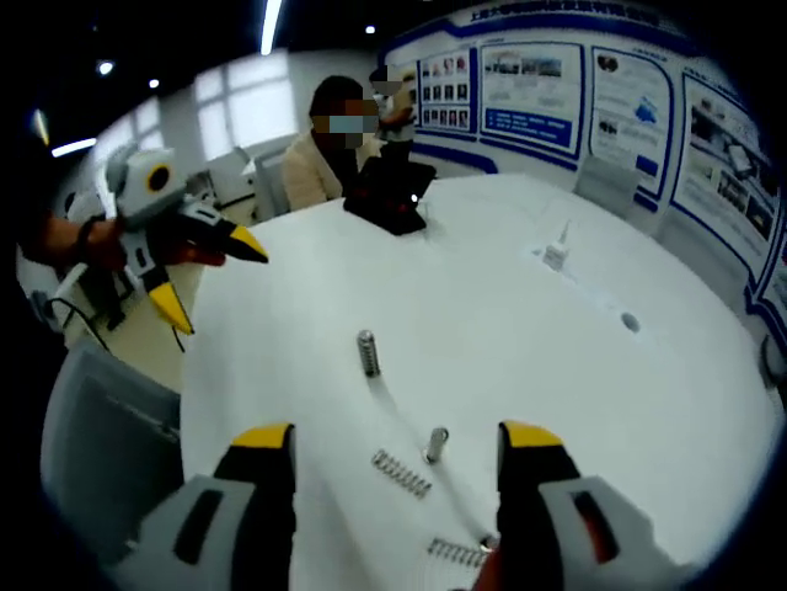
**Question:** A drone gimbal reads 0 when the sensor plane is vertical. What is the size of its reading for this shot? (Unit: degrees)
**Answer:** Approx. 40 deg.

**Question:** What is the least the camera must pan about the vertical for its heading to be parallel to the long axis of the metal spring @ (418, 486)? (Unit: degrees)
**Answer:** Approx. 47 deg.

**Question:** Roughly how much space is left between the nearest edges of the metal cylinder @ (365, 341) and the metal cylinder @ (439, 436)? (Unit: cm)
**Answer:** Approx. 9 cm.

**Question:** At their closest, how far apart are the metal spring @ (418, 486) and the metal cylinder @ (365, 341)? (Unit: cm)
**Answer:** Approx. 8 cm.

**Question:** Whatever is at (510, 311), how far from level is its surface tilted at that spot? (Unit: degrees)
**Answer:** Approx. 0 deg.

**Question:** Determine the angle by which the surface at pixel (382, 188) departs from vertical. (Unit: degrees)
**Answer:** Approx. 37 deg.

